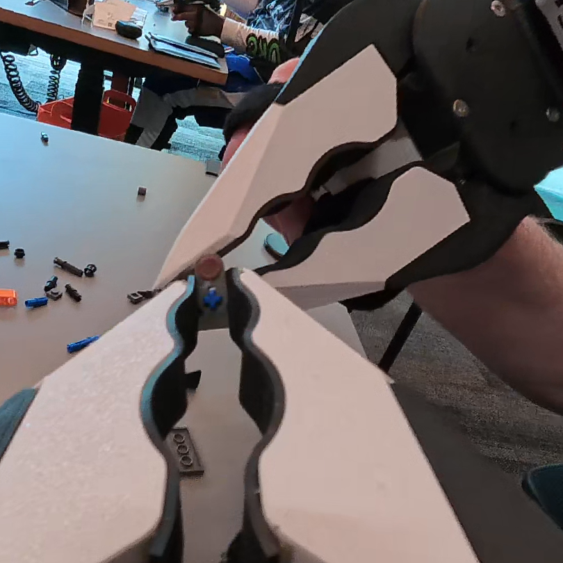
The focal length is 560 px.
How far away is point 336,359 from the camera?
0.102 meters

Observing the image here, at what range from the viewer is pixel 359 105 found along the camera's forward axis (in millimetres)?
180

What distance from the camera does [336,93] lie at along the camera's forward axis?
6.97 inches

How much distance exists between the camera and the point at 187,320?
0.387ft

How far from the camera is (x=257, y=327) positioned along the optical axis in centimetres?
11.0

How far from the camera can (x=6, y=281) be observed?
14.56 inches
